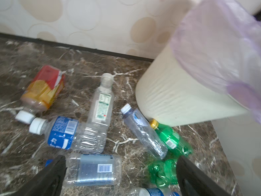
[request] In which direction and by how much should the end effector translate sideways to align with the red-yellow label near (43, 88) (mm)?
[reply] Left 173 mm.
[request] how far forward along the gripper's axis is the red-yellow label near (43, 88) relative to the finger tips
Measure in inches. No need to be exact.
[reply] 7 in.
